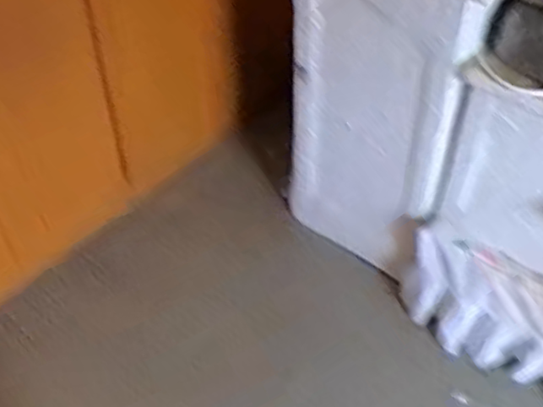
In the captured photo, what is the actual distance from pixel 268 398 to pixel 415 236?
0.59 meters

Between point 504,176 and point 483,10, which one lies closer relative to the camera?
point 483,10

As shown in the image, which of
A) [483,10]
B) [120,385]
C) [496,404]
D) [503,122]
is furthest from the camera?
[120,385]

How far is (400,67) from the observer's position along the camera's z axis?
135.8 centimetres

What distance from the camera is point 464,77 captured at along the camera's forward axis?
1.28 meters

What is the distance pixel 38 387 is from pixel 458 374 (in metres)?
1.11

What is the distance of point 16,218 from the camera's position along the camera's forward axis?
1545mm

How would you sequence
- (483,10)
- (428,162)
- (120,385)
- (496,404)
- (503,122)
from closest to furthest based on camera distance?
1. (483,10)
2. (503,122)
3. (428,162)
4. (496,404)
5. (120,385)

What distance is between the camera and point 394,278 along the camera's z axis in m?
1.69

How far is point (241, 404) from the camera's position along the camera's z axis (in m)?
1.77

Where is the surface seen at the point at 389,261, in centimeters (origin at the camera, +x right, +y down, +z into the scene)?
(29.4, 14.3, 167.3)

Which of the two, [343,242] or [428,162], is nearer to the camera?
[428,162]

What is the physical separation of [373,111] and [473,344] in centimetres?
60.7

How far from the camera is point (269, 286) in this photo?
1.77 meters

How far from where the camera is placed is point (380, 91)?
1450 mm

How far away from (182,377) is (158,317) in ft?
0.57

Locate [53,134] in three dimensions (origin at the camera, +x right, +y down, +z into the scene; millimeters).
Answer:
(-512, -162, 1534)

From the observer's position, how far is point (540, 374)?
5.103 feet

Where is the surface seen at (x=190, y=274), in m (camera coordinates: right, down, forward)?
(-0.228, 0.197, 1.864)

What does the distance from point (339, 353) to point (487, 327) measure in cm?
38.1

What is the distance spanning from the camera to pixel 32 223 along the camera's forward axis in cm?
157.8

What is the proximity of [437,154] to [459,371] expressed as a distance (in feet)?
1.85

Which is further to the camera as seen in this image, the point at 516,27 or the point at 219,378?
the point at 219,378
